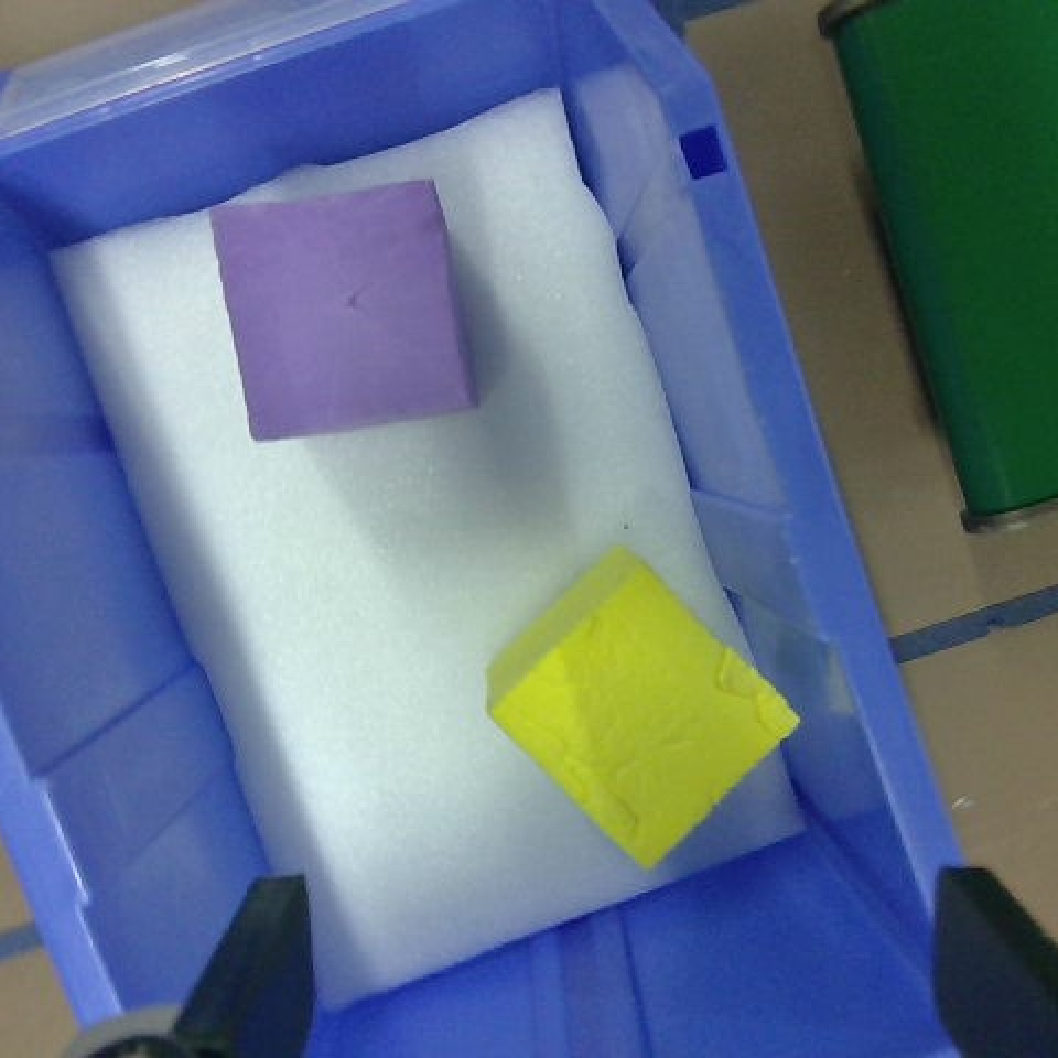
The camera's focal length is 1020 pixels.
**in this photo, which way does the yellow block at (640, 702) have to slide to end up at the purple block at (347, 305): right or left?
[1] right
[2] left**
[2]

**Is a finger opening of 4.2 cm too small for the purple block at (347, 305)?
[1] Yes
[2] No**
[1]

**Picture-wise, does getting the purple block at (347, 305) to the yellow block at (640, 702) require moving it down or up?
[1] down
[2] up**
[1]

